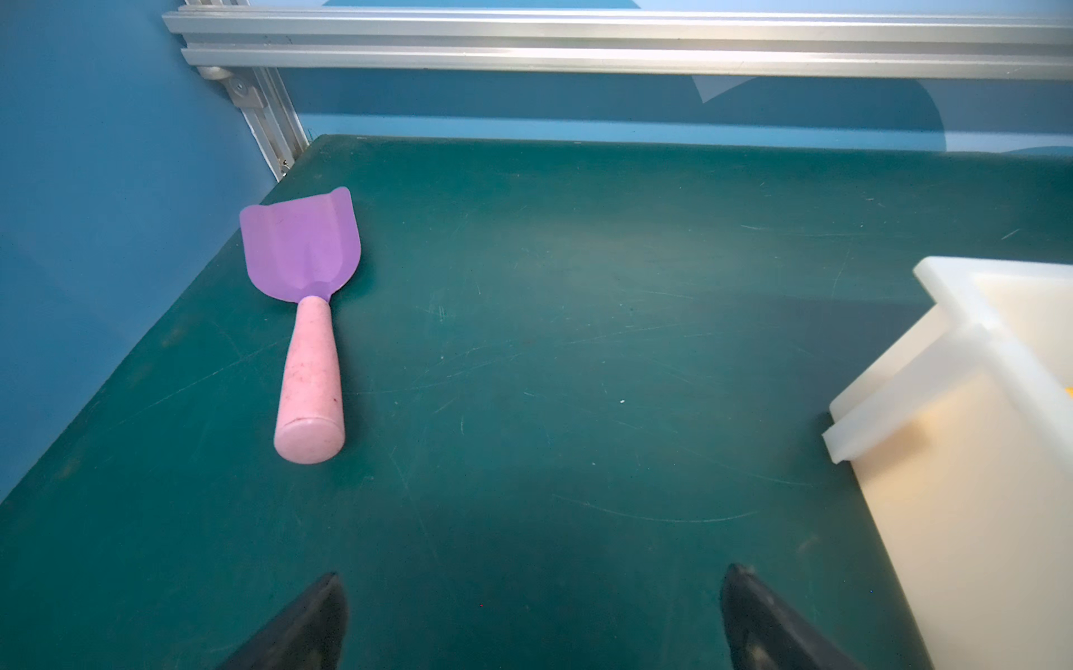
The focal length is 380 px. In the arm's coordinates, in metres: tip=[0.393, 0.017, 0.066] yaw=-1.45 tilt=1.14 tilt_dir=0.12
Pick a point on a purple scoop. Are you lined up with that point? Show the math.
Purple scoop: pixel (299, 235)
Going straight down, the gripper lands at: (530, 611)
Gap right in the image ~ -0.140 m
Gap up in the image ~ 0.181 m
Image right, in the arm's axes = (cos(yaw), sin(yaw)) = (cos(-1.45), sin(-1.45)) = (0.121, -0.993)
Image up, in the arm's axes = (-sin(yaw), cos(yaw)) = (0.993, 0.121)
Move = gap right * image right + gap up * image up = -0.140 * (0.121, -0.993) + 0.181 * (0.993, 0.121) = (0.163, 0.161) m
New position = tip + move = (0.393, 0.017) + (0.163, 0.161) = (0.556, 0.178) m
Distance to move = sqrt(0.163**2 + 0.161**2) = 0.229 m
Lined up (within 0.02 m)? 0.229 >= 0.02, so no
